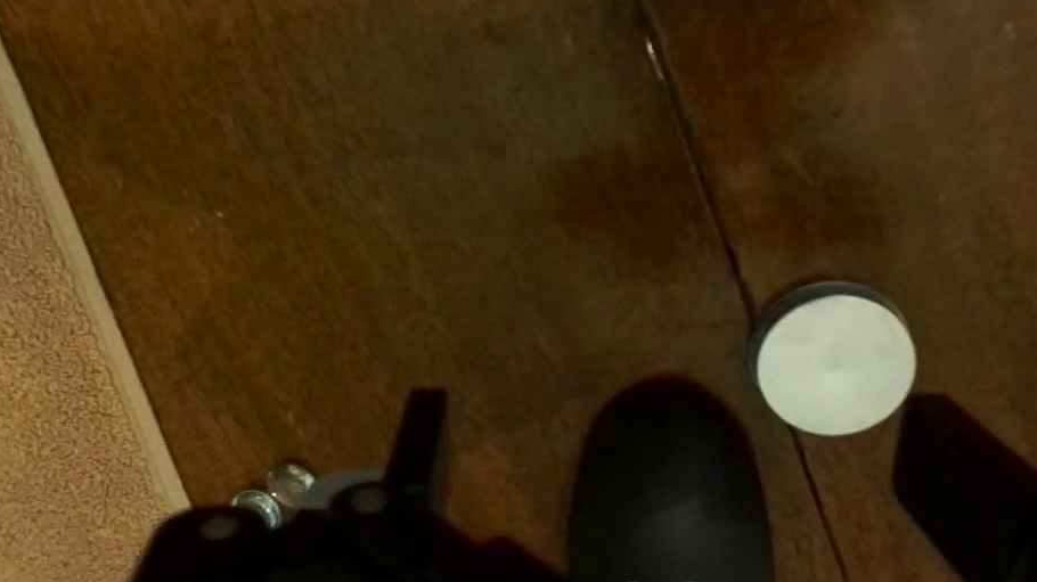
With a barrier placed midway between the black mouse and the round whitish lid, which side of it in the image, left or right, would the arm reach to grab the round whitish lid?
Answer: Right.
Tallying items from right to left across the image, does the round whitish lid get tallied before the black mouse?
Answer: Yes.
